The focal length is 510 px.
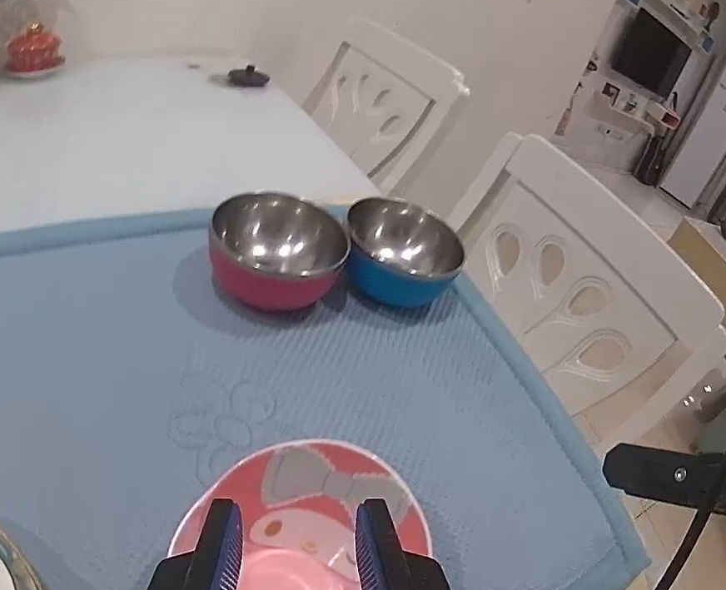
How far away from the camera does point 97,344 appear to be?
13.64 inches

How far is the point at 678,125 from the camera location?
4158 millimetres

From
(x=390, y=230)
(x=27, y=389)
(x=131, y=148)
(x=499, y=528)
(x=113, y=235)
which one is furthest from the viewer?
(x=131, y=148)

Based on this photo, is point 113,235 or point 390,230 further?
point 390,230

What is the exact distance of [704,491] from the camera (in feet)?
0.424

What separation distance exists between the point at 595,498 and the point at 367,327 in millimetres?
254

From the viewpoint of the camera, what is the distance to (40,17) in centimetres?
72.0

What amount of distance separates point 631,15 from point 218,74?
11.874 ft

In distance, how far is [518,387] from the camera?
453 mm

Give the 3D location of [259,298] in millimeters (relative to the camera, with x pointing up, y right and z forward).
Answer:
(-2, -82, 400)

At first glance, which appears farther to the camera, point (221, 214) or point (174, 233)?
point (174, 233)

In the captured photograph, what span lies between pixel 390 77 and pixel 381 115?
70 mm

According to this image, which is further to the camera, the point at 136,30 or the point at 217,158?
the point at 136,30

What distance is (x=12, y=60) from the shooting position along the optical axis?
0.685m

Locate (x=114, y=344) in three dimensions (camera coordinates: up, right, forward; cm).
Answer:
(-3.3, -18.7, 35.3)

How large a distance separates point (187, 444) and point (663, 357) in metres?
0.473

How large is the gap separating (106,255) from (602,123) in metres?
4.279

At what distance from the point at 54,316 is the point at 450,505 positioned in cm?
33.6

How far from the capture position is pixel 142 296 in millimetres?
396

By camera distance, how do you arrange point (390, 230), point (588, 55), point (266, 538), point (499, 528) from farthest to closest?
point (588, 55) > point (390, 230) > point (499, 528) > point (266, 538)

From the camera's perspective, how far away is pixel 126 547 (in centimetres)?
24.7

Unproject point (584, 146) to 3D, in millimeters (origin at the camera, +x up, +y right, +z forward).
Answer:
(1280, 1845, 3873)

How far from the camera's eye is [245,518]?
0.840 ft
